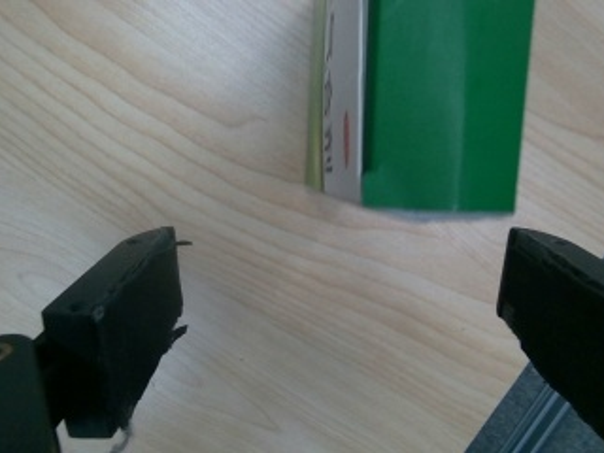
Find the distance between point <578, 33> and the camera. 20.9 centimeters
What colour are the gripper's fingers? The gripper's fingers are black.
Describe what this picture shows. A green and white box is seen over a light wood-grain surface, with black gripper fingers at the left and right edges of the view.
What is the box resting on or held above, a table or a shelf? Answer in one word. Table
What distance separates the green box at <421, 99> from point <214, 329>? 17.7 centimeters
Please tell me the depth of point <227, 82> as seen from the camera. 19.7 centimeters
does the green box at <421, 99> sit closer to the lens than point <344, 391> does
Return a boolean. True
